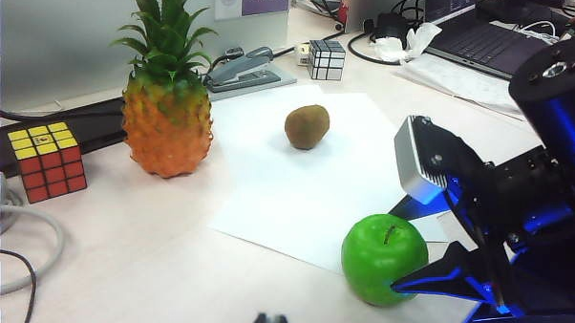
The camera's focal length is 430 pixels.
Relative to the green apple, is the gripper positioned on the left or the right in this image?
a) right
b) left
b)
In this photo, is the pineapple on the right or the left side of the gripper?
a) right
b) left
b)
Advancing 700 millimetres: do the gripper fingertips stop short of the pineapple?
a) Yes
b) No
b)
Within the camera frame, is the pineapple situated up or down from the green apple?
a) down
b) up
b)
